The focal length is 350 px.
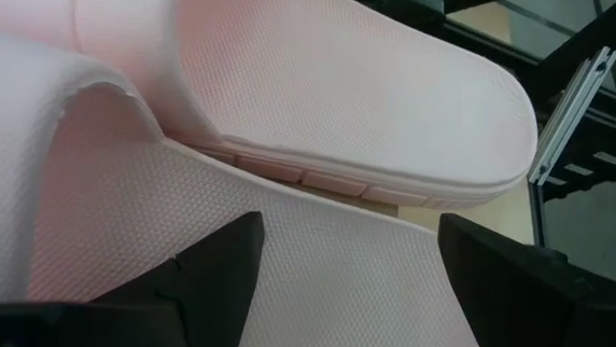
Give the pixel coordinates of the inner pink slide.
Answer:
(329,271)

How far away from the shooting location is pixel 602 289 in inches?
2.39

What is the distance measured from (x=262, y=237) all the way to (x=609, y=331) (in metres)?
0.085

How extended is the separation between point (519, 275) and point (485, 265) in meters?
0.012

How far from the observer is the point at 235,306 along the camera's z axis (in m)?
0.086

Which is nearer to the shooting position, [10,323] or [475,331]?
[10,323]

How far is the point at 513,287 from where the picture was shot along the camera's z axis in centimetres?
7.2

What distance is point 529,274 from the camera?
0.219 ft

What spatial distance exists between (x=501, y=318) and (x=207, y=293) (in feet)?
0.211

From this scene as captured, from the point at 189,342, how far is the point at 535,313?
6.6 centimetres

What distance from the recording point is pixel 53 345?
0.037 meters

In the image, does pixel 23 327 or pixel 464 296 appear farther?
pixel 464 296

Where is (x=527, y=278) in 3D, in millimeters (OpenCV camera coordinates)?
(44, 21, 68)

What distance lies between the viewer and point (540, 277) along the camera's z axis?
65 mm

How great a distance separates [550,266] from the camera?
6.9cm

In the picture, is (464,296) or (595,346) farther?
(464,296)

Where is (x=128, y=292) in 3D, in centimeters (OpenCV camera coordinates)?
(-3.1, 2.1, 6.2)

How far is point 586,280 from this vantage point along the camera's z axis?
63 mm
